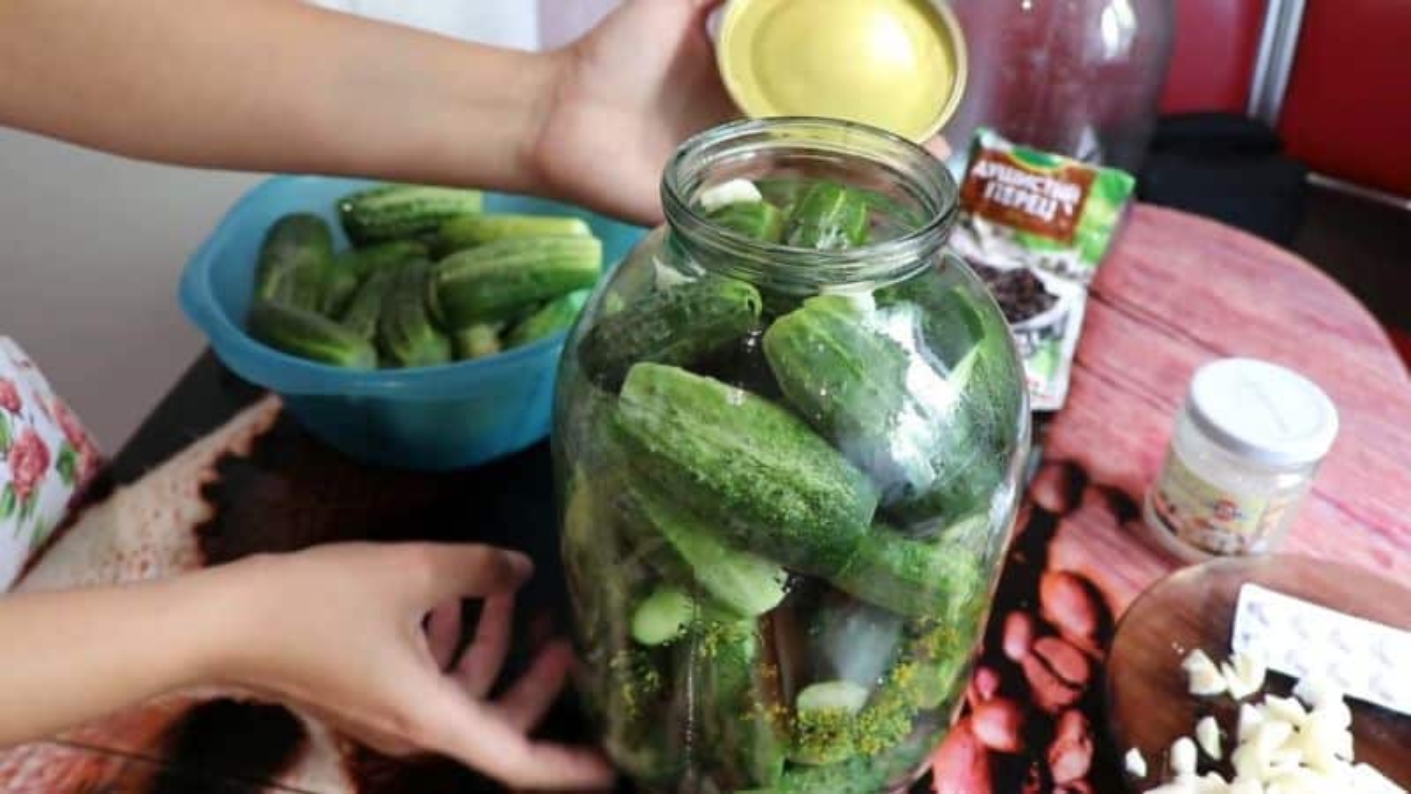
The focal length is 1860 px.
[request] Could you estimate how far the bowl rim located at x=306, y=369 is from the camera, in metres? Number only.
[reply] 0.838
[request] Could you estimate how far the green spice packet located at x=1039, y=246 is from the camera, in metres? Number only.
[reply] 1.033
[request] Could you estimate how far the small glass jar located at x=1239, y=459 is from the camera, in metres? Number only.
[reply] 0.849
[request] Could you estimate how far the cucumber located at x=746, y=466 is from the camera, in metres? Number only.
[reply] 0.675
